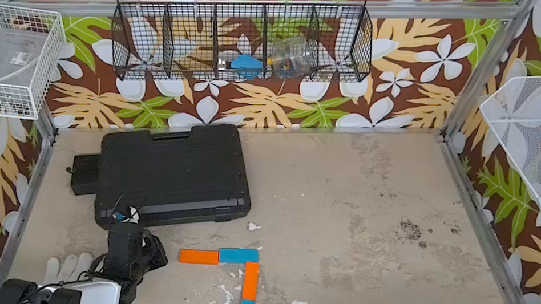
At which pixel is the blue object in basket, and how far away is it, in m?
(245, 64), 0.960 m
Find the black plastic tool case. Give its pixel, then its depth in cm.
(137, 179), 101.9 cm
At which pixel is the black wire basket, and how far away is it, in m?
(191, 33), 0.980 m
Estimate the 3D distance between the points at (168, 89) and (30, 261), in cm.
56.1
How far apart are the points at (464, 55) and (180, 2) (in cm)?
73.4
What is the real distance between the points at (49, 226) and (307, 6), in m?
0.801
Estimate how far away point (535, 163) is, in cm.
92.9
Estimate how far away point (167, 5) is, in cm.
92.8
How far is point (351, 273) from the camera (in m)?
0.956
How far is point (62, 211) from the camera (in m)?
1.065
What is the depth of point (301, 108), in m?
1.203
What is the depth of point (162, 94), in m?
1.177
